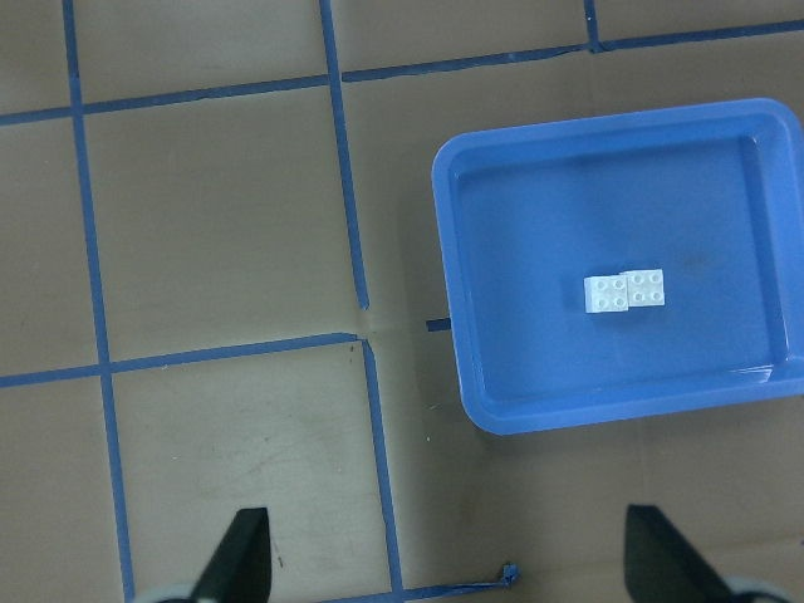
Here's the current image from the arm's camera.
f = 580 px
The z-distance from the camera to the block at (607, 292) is 51.8 centimeters.
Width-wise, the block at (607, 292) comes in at 3.6 centimeters.
